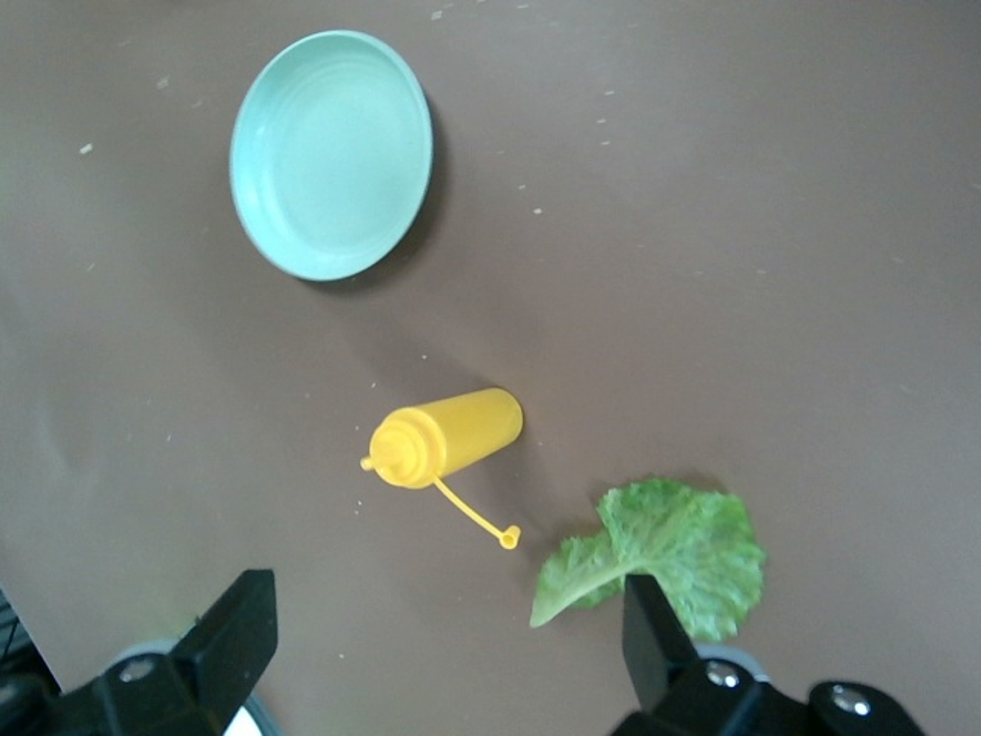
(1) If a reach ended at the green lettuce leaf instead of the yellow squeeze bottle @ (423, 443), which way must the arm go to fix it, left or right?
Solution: left
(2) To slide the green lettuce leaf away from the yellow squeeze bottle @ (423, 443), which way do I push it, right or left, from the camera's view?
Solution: right
